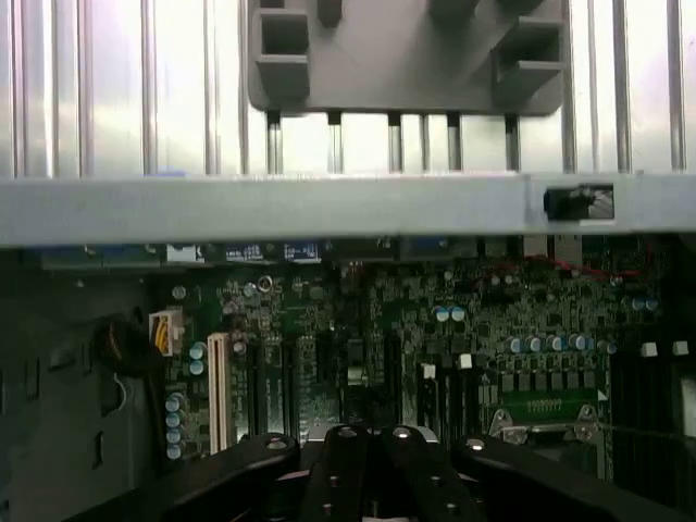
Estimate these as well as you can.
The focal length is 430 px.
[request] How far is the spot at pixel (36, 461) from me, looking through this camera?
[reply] 15.2 centimetres
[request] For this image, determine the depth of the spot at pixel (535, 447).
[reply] 26.2 centimetres
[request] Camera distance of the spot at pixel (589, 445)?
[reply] 26.5 centimetres
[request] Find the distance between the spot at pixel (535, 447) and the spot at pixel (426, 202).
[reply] 22.0 centimetres
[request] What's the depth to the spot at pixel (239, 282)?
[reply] 25.7 centimetres
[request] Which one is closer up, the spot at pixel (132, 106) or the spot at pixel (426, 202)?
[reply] The spot at pixel (426, 202)
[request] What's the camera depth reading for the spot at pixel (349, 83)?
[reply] 27.8 centimetres
